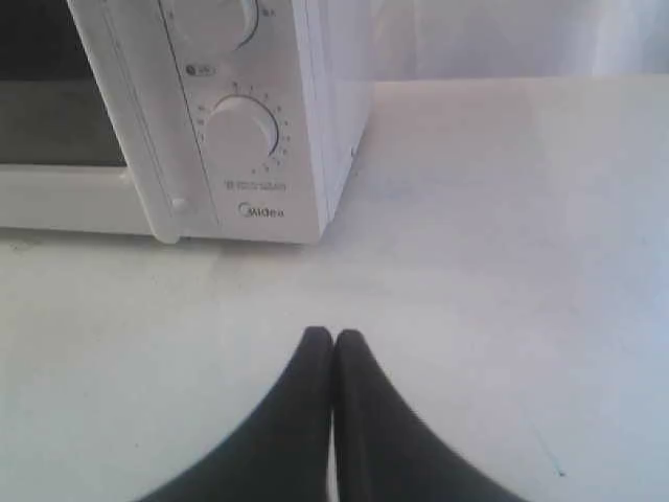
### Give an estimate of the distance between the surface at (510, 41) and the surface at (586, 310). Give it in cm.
Around 48.7cm, point to point.

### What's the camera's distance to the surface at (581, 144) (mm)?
That's 489mm.

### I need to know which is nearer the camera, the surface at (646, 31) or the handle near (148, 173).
Looks like the handle near (148, 173).

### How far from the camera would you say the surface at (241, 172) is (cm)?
I'd estimate 35.0cm.

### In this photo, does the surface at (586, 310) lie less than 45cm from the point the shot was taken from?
Yes

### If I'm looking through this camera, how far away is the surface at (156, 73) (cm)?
Its depth is about 31.4cm.

